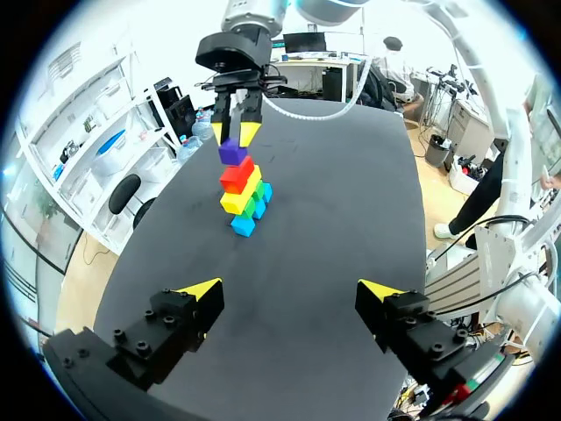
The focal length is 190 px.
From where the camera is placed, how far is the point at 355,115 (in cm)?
59.0

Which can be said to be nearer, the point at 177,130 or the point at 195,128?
the point at 177,130

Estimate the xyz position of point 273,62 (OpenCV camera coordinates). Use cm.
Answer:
(-20.2, -205.5, 187.0)

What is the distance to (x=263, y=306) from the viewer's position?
264 millimetres

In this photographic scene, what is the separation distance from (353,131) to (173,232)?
582mm

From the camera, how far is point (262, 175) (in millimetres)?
436

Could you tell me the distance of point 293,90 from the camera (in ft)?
7.743

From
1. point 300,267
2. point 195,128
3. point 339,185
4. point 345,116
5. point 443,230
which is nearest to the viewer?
point 300,267

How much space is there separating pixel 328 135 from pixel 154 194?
159.4cm

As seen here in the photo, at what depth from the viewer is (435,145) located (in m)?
1.290

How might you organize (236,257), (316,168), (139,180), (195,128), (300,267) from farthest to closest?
(195,128), (139,180), (316,168), (236,257), (300,267)

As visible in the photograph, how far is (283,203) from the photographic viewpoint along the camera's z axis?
38.0 cm

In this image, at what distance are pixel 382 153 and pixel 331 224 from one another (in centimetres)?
28.7

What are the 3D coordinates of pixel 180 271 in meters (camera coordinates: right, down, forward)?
(-0.215, 0.113, 0.308)

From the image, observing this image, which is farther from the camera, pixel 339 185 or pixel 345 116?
pixel 345 116

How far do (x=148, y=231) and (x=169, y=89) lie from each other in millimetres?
1803

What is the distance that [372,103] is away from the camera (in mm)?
1009

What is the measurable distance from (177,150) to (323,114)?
4.334 ft

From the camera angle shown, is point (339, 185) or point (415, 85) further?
point (415, 85)

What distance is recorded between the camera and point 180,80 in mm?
1510

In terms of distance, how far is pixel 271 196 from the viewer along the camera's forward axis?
39.3cm

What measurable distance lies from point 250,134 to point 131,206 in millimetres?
1733

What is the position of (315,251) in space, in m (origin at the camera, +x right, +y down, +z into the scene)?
(0.045, 0.063, 0.312)
